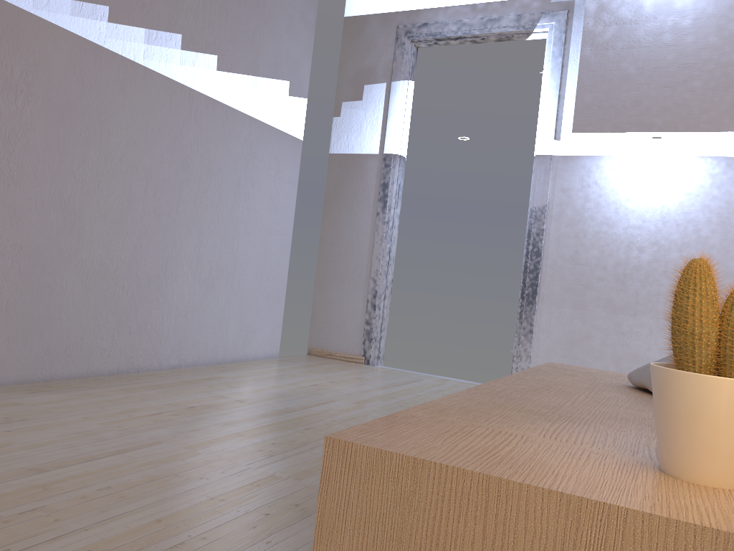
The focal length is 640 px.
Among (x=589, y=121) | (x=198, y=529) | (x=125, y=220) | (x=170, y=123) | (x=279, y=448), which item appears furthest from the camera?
(x=589, y=121)

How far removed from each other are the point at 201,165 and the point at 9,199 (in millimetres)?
992

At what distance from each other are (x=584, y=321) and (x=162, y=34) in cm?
249

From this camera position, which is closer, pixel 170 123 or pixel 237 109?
pixel 170 123

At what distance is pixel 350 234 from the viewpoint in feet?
13.2

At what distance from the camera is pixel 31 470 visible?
4.69ft

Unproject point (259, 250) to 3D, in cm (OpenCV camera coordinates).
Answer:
(-60, -14, 353)

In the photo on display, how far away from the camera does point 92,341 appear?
8.49 feet

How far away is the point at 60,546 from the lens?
3.53 ft

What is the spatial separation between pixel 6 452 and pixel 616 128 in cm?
289

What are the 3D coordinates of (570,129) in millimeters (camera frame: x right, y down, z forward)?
(1109, -793, 3458)

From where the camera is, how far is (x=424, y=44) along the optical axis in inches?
155

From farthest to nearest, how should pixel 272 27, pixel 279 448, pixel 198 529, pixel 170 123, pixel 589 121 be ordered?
pixel 272 27, pixel 589 121, pixel 170 123, pixel 279 448, pixel 198 529

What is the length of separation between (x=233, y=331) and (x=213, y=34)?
1490 millimetres

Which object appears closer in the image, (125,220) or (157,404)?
(157,404)

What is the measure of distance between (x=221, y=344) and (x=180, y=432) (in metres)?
1.45

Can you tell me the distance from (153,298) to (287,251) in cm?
107

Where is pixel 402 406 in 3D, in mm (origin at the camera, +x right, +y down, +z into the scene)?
(150, 553, 2688)

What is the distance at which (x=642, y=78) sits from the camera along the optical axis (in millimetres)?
3103

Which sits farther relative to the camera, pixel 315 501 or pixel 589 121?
pixel 589 121

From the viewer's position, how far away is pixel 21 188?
88.7 inches

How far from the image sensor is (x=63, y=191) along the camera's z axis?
7.89 ft

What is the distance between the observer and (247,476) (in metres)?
1.55
